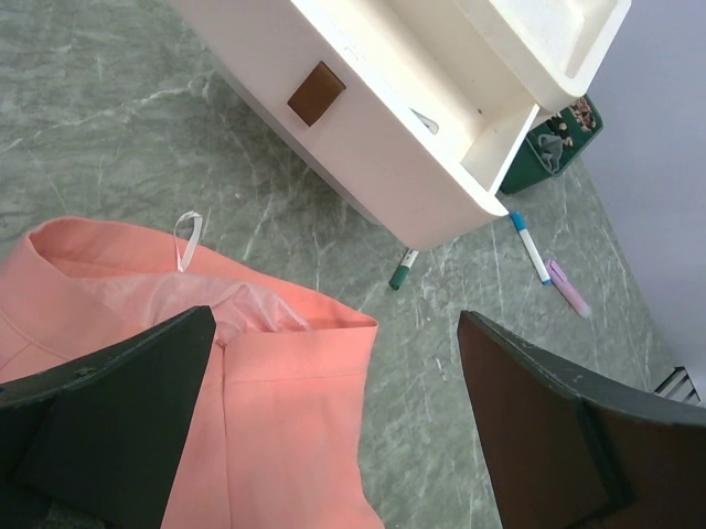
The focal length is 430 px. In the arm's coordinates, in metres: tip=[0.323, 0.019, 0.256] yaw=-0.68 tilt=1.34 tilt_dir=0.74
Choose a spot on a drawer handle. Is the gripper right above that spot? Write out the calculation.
Drawer handle: pixel (322, 87)
Spot straight below the gripper: (183, 395)
Error right in the image: about 0.011 m
Error up in the image: about 0.152 m
Image right, in the arm's axes = (cos(yaw), sin(yaw)) = (cos(-0.68), sin(-0.68)) = (0.778, -0.629)
Image up, in the arm's axes = (-sin(yaw), cos(yaw)) = (0.629, 0.778)
Move = error right * image right + error up * image up = 0.011 * (0.778, -0.629) + 0.152 * (0.629, 0.778) = (0.104, 0.111) m
Goal = tip + move = (0.323, 0.019) + (0.104, 0.111) = (0.427, 0.130) m
Distance to move = sqrt(0.104^2 + 0.111^2) = 0.152 m
Lined up (within 0.02 m)? 0.152 >= 0.02, so no
